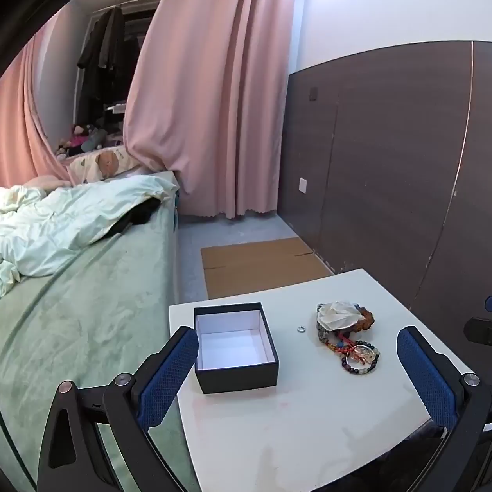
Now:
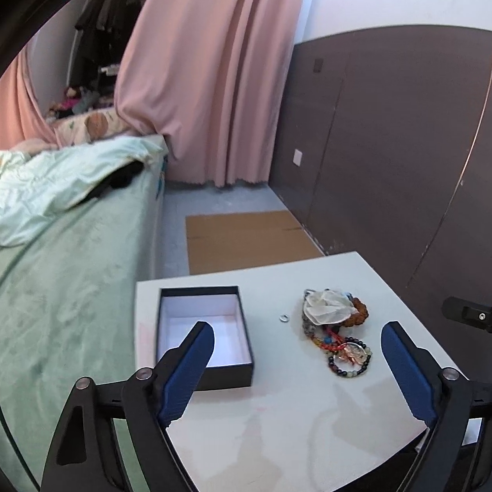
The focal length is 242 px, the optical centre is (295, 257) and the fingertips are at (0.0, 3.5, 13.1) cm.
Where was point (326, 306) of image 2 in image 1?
[336, 315]
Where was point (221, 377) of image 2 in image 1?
[250, 377]
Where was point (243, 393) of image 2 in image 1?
[268, 392]
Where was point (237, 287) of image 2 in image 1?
[260, 303]
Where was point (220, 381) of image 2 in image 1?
[248, 381]
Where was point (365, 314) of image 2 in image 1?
[371, 320]
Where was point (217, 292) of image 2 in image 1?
[242, 308]
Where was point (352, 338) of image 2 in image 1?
[361, 341]
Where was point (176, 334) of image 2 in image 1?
[209, 347]
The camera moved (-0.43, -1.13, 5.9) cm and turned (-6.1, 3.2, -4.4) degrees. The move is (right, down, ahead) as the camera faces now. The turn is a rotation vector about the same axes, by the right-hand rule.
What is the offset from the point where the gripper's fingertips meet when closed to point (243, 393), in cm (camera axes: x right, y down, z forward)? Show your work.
Match in image 1: (268, 392)
Lens distortion: significant, but it mostly cancels in the depth
Corrected for the turn = (268, 392) rotated by (6.1, -3.2, 4.4) degrees = (247, 358)
Parallax in y = 358 - 393 = -35 px
Pixels from centre = 358 - 257 = 101 px
Depth = (focal length · move down - pixels from centre · move ahead) / parallax = (242 · (-1.13) - 101 · 5.9) / (-35) = (-273.46 - 595.9) / (-35) = -869.36 / (-35) = 24.8 cm
Right of the camera ≈ -6.2 cm
Down from the camera ≈ 16.1 cm
From the fingertips = (right, down, depth) - fingertips = (-6.2, 16.1, 24.8) - (0.0, 3.5, 13.1) = (-6.2, 12.6, 11.7) cm
Between the fingers? no
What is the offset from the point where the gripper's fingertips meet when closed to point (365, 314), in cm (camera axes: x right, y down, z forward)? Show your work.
Match in image 1: (371, 320)
Lens distortion: too large to triangulate
Depth ≈ 33.7 cm
Right of the camera ≈ 10.3 cm
Down from the camera ≈ 8.3 cm
From the fingertips = (right, down, depth) - fingertips = (10.3, 8.3, 33.7) - (0.0, 3.5, 13.1) = (10.3, 4.8, 20.6) cm
Between the fingers? no
